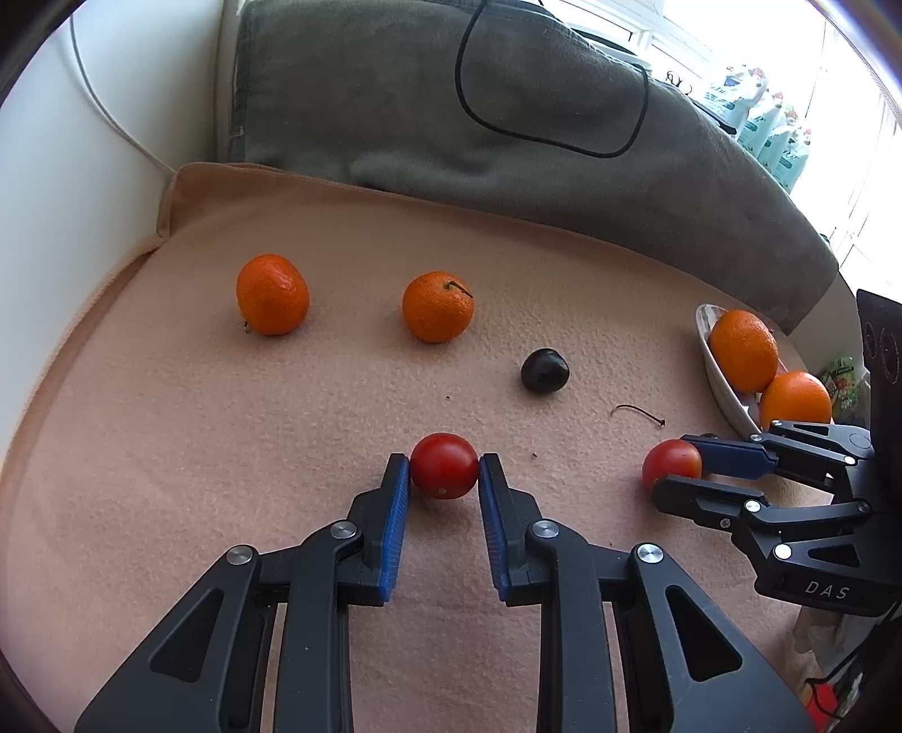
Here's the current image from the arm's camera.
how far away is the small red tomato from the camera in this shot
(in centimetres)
11.5 centimetres
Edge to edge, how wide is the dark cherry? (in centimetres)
2.5 centimetres
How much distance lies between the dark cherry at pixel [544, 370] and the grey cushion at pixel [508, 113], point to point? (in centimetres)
19.9 centimetres
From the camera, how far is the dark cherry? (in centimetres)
16.7 centimetres
